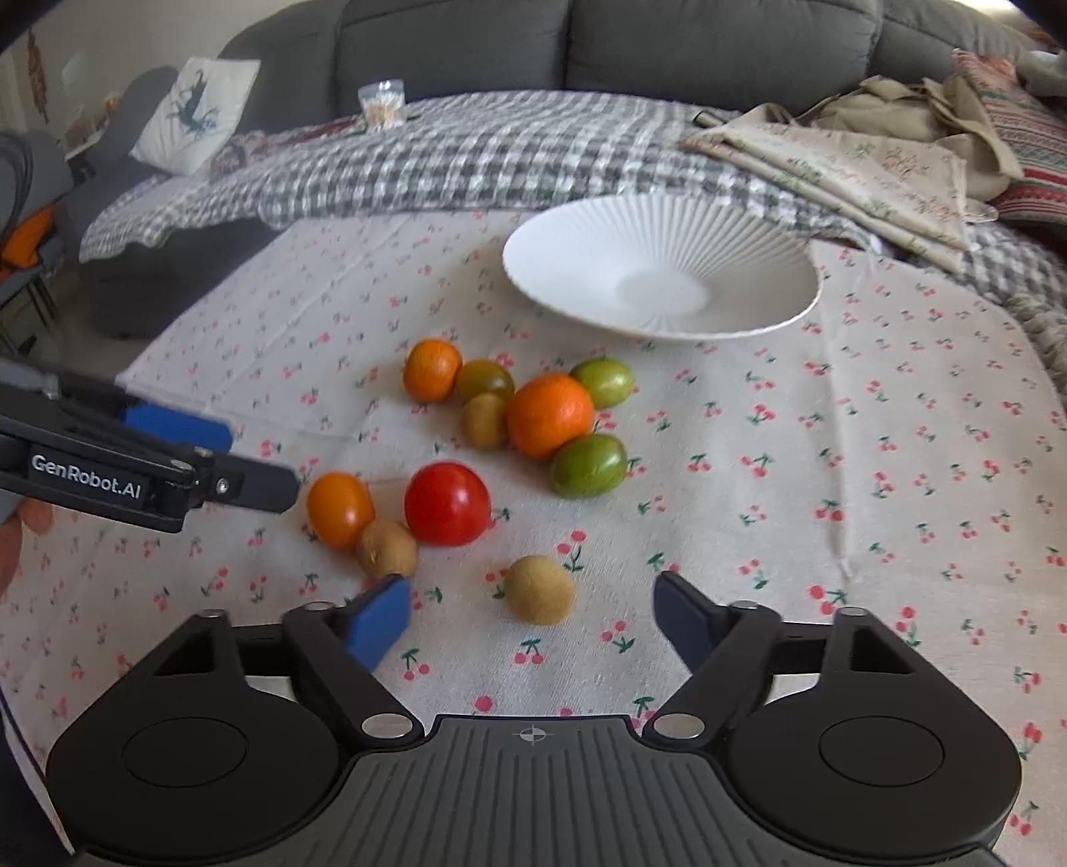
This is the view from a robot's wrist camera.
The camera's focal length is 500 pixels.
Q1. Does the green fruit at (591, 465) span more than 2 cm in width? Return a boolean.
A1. True

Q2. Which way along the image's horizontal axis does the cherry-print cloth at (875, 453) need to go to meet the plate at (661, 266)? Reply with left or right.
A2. Left.

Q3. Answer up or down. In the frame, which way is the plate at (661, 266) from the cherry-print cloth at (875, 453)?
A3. Up.

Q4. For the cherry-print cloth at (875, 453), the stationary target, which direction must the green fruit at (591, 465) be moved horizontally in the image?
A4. Right.

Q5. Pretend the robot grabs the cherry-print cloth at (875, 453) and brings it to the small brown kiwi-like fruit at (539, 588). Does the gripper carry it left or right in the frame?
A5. Left.

